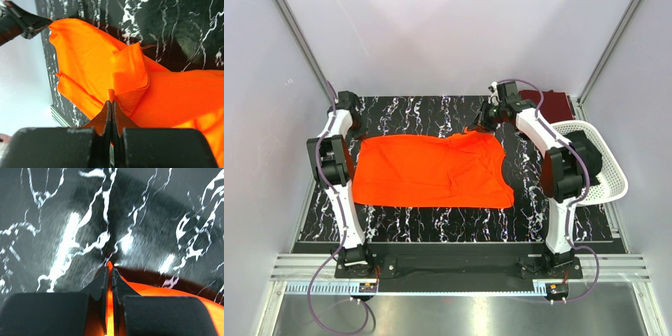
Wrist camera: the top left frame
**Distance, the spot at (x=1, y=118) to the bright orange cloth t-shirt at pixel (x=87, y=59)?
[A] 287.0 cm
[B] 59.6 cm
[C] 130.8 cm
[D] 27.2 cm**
B

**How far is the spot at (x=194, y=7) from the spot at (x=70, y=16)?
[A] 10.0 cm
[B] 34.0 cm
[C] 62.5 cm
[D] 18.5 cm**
B

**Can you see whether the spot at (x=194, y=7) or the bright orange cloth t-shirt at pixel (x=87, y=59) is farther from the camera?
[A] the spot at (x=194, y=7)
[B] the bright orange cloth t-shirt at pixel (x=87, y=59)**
B

